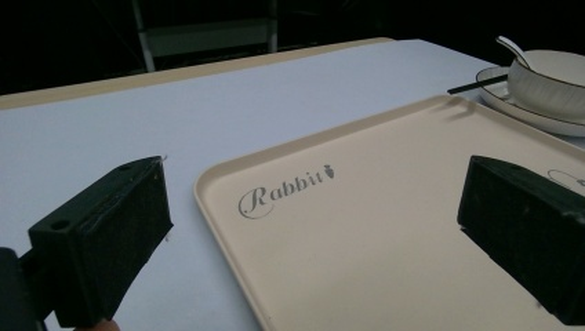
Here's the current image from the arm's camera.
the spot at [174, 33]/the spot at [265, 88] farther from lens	The spot at [174, 33]
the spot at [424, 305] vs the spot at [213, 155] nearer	The spot at [424, 305]
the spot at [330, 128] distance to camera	12.9 inches
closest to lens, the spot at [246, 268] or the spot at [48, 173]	The spot at [246, 268]
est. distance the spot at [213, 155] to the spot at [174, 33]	59.1 inches
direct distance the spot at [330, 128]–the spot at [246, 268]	7.1 inches
